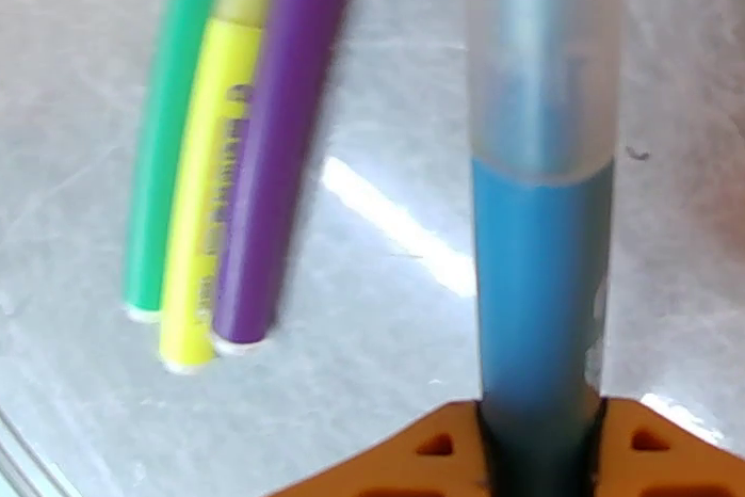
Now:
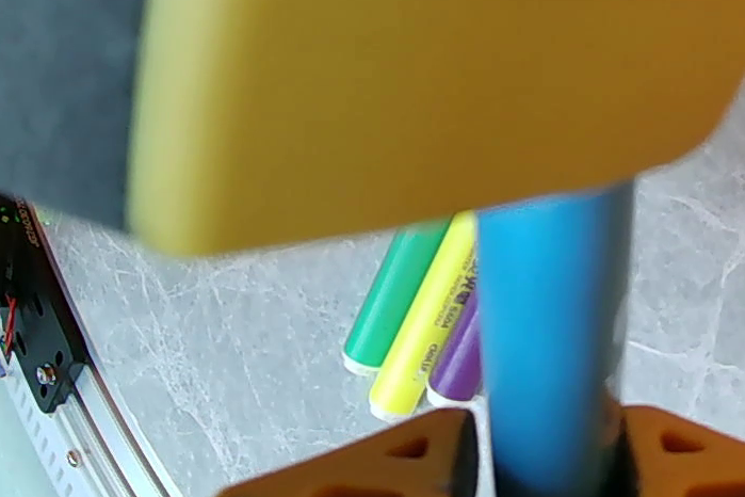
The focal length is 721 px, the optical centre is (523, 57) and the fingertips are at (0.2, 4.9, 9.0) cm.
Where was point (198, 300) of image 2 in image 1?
[9, 258]
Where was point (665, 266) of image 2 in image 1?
[451, 139]
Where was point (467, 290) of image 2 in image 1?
[225, 205]
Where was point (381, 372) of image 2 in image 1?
[163, 317]
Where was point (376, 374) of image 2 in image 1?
[160, 320]
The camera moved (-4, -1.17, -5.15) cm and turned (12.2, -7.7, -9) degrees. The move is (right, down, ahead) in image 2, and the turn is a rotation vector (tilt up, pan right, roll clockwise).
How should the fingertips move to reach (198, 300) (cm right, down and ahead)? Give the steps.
Match in image 1: (9, 258)
Lens distortion: too large to triangulate
Depth by eye ≈ 25.9 cm
Right of the camera ≈ -13.4 cm
Down from the camera ≈ 9.9 cm
From the fingertips = (right, down, depth) − fingertips = (-13.4, 9.9, 25.9) − (0.2, 4.9, 9.0) = (-13.6, 5.0, 16.9) cm
Would closing now pinch that exact spot? no
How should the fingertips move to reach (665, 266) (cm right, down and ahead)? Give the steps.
Match in image 1: (451, 139)
Lens distortion: small
Without the rotation = (451, 139) rotated by (-12.2, 7.7, 9) degrees = (522, 294)
Disparity in x = 522 − 665 = -143 px
Pixels from centre = 522 − 523 = -1 px
Depth = (focal length × move right − pixels from centre × move ahead) / disparity = (721 × (-4) − (-1) × (-5.15)) / (-143) = (-2884 − 5.15) / (-143) = -2889.15 / (-143) = 20.2 cm
Right of the camera ≈ 4.2 cm
Down from the camera ≈ 6.1 cm
From the fingertips = (right, down, depth) − fingertips = (4.2, 6.1, 20.2) − (0.2, 4.9, 9.0) = (4.0, 1.2, 11.2) cm
Would closing now pinch that exact spot? no
